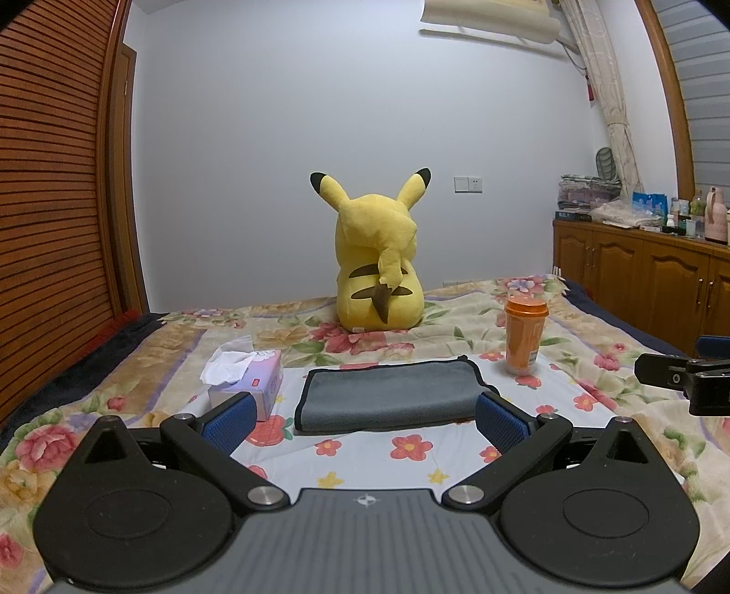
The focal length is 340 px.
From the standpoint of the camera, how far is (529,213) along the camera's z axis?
1879 mm

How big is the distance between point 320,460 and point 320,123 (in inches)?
69.41

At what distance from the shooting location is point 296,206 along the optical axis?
5.783ft

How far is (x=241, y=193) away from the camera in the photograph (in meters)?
1.706

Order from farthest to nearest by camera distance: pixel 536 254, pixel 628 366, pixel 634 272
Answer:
pixel 536 254
pixel 634 272
pixel 628 366

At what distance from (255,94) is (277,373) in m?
1.718

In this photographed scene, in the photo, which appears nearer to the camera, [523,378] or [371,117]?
[523,378]

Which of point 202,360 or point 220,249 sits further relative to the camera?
point 220,249

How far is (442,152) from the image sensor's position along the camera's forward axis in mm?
1745

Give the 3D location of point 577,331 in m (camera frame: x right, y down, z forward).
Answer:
(0.562, 0.041, 0.790)

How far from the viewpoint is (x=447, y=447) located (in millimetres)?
414

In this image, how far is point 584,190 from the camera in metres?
1.578

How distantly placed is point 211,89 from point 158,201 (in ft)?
2.413

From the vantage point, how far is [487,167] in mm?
1784

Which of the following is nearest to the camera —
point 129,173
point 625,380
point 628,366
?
point 625,380

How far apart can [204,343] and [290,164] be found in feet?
4.095

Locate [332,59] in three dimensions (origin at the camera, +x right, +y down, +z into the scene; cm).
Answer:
(-20.8, -146.0, 151.7)

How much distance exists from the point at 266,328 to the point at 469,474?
2.492 ft

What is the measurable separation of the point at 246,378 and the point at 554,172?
215.0 cm

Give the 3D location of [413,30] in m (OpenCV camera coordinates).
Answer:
(0.266, -1.718, 1.490)

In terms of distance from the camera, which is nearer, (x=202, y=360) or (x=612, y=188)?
(x=202, y=360)

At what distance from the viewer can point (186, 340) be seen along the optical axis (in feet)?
2.700

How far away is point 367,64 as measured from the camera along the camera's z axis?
1.548m
